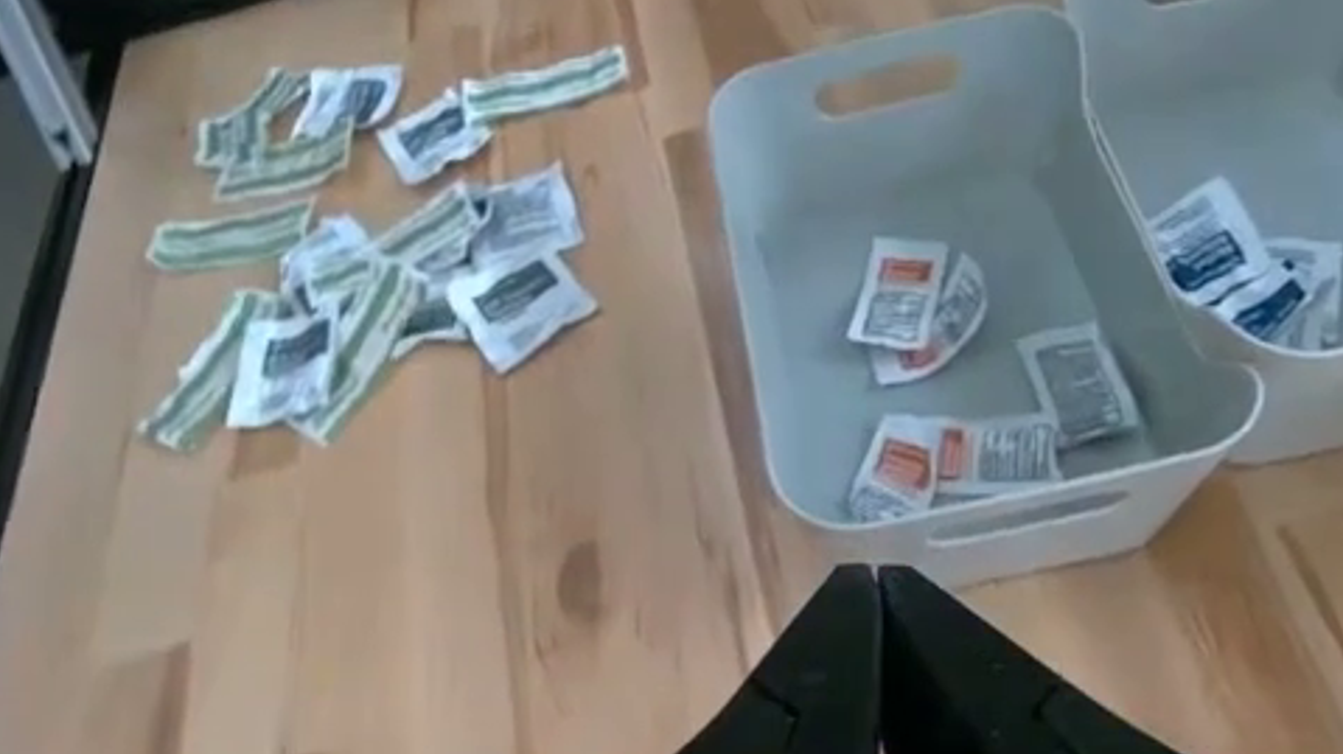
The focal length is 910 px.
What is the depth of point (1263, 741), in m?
0.276
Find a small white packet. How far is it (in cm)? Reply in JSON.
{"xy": [1072, 368], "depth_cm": 34.0}
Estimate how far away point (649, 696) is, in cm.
31.1
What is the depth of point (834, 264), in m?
0.386
